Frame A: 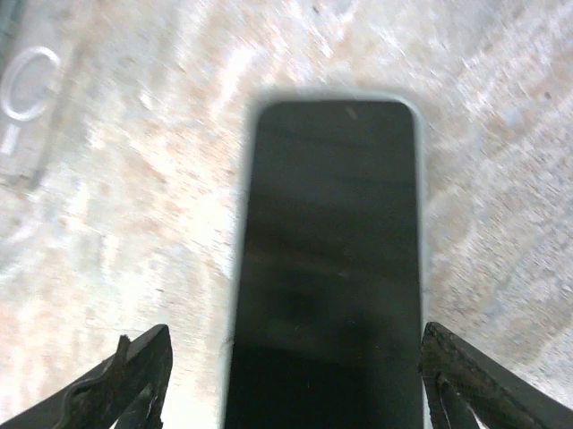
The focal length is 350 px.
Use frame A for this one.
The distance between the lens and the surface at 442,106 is 15 centimetres.
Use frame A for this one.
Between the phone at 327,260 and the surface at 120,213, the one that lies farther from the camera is the surface at 120,213.
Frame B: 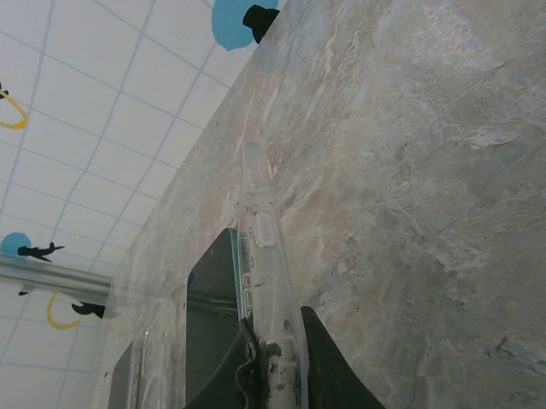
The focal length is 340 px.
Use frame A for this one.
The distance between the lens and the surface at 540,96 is 14 centimetres.
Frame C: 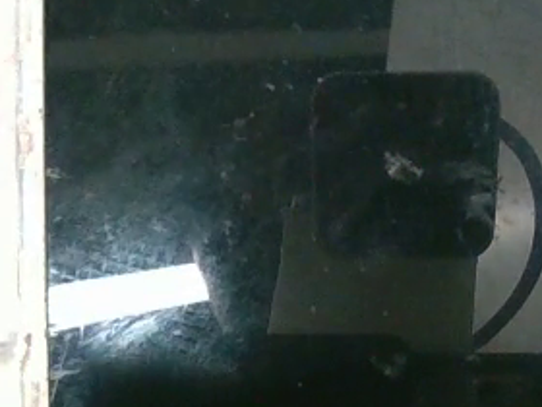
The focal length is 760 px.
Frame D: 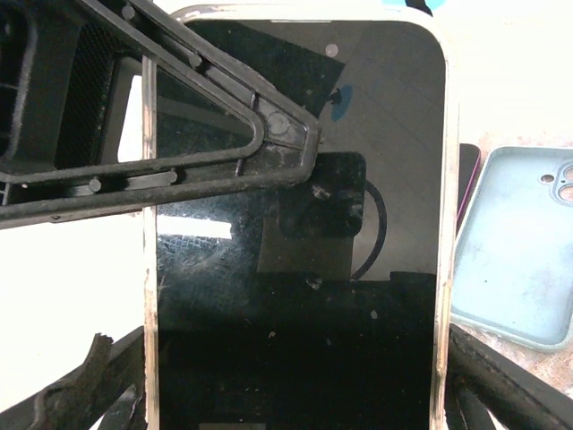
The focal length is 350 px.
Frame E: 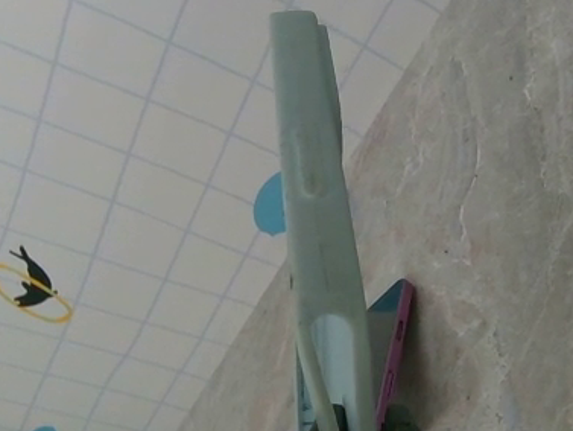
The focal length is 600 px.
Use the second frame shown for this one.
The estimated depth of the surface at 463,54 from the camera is 13 centimetres.
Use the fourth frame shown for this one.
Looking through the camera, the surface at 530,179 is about 26 centimetres away.
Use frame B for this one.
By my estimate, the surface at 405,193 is 13 centimetres from the camera.
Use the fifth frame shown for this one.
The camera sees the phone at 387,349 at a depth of 35 centimetres.
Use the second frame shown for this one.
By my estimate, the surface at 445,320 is 10 centimetres from the camera.
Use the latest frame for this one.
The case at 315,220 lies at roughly 9 centimetres from the camera.
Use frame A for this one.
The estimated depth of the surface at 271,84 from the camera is 18 centimetres.
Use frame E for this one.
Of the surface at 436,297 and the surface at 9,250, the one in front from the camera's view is the surface at 436,297.
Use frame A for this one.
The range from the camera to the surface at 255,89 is 19 centimetres.
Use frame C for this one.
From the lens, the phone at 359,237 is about 8 centimetres away.
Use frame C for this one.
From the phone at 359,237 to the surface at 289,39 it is 2 centimetres.
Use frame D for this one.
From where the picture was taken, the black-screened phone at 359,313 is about 9 centimetres away.
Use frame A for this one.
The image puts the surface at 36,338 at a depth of 20 centimetres.
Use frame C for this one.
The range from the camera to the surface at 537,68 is 8 centimetres.
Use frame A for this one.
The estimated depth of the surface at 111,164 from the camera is 21 centimetres.
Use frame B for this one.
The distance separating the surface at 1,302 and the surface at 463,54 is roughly 72 centimetres.
